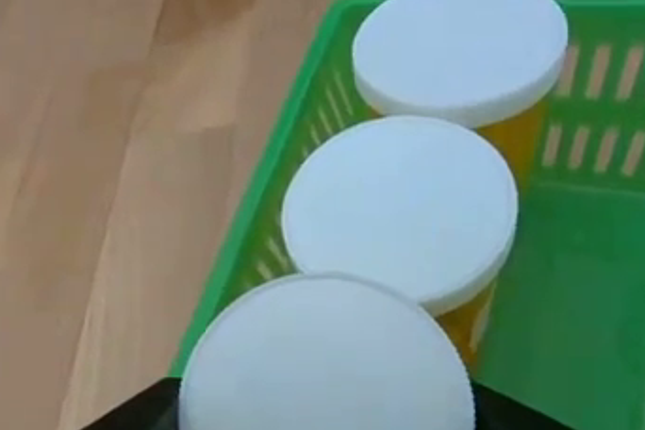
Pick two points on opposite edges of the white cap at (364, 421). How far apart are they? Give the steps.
Real size ≈ 4.4 cm
Opposite edges: (180, 421), (474, 421)
Apparent size = 474 − 180 = 294 px
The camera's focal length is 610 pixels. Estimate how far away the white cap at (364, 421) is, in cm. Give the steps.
Distance = focal length × real size ÷ apparent size = 610 × 4.4 ÷ 294 = 9.1 cm
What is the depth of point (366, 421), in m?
0.09
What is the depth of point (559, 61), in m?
0.13
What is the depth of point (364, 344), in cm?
9.1
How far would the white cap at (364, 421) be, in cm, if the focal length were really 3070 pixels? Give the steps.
Distance = focal length × real size ÷ apparent size = 3070 × 4.4 ÷ 294 = 45.9 cm
